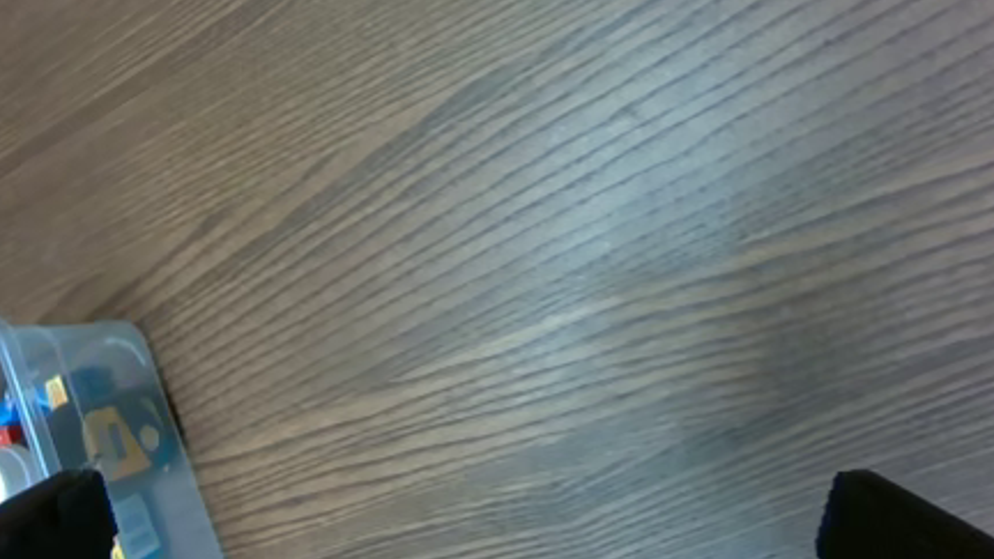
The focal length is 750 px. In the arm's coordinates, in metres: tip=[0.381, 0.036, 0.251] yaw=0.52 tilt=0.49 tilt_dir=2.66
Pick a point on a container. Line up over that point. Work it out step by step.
Container: at (65, 378)
Spot straight below the gripper: (614, 305)
Offset right in the image ≈ -0.251 m
Offset up in the image ≈ -0.038 m
Image right, in the arm's axes = (cos(yaw), sin(yaw)) = (cos(0.52), sin(0.52)) = (0.868, 0.497)
Image up, in the arm's axes = (-sin(yaw), cos(yaw)) = (-0.497, 0.868)
Move = offset right · image right + offset up · image up = -0.251 · (0.868, 0.497) + (-0.038) · (-0.497, 0.868) = (-0.199, -0.158) m
Target = tip + move = (0.381, 0.036) + (-0.199, -0.158) = (0.182, -0.122) m
Length of the move = √((-0.199)² + (-0.158)²) = 0.254 m
Lined up already (within 0.02 m)? 0.254 ≥ 0.02, so no
